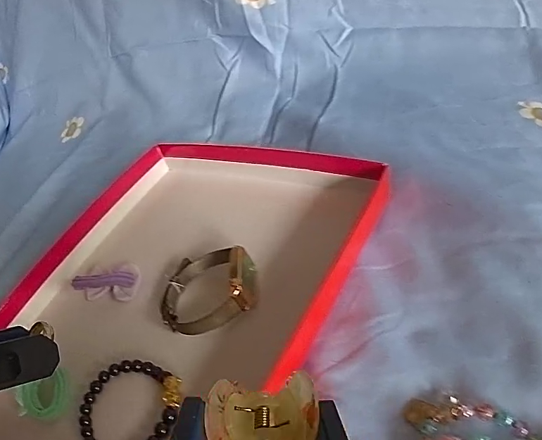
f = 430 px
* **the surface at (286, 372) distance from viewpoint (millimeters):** 189
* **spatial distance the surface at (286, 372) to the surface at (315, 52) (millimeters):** 360
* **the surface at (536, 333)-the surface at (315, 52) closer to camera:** surface at (536, 333)
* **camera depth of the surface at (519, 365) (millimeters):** 172
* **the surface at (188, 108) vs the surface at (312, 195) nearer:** surface at (312, 195)
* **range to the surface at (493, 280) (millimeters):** 213
